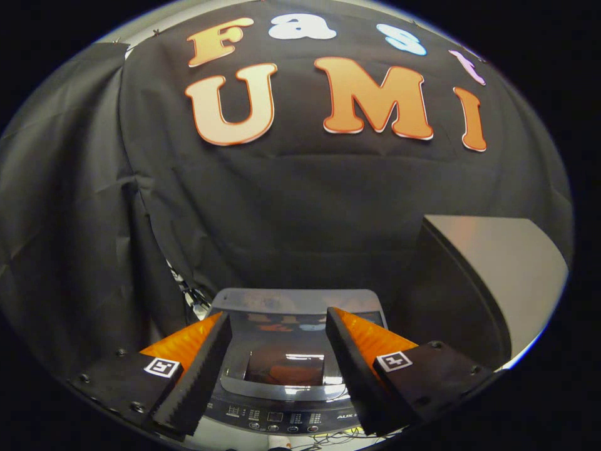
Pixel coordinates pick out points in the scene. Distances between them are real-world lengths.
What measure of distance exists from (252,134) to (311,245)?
0.495 metres

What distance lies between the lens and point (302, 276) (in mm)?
848

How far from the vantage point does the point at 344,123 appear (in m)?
0.544

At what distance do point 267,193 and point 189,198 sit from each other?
329 millimetres

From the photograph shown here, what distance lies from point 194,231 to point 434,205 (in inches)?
38.09

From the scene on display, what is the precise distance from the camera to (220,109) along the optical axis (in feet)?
1.771

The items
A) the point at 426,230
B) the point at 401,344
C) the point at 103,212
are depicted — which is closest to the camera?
the point at 401,344

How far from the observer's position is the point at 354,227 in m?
0.719

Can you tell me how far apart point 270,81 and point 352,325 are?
0.709 m

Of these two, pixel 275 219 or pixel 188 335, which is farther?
pixel 275 219

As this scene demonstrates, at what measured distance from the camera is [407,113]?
499 mm

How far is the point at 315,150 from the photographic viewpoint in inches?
23.67

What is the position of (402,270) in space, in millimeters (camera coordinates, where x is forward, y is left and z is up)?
(796, -447, -218)

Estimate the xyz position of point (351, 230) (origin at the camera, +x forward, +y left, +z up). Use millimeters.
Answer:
(728, -186, -21)

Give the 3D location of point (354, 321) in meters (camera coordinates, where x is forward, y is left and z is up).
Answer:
(0.123, -0.038, -0.074)

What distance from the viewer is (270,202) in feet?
2.308

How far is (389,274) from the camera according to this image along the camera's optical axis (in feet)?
2.655

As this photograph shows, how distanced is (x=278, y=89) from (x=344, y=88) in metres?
0.204

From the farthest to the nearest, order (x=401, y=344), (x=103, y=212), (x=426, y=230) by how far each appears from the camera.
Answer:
(x=103, y=212) > (x=426, y=230) > (x=401, y=344)

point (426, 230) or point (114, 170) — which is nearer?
point (426, 230)

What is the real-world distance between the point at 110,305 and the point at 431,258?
942 millimetres

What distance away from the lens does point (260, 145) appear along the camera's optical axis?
1.988 ft
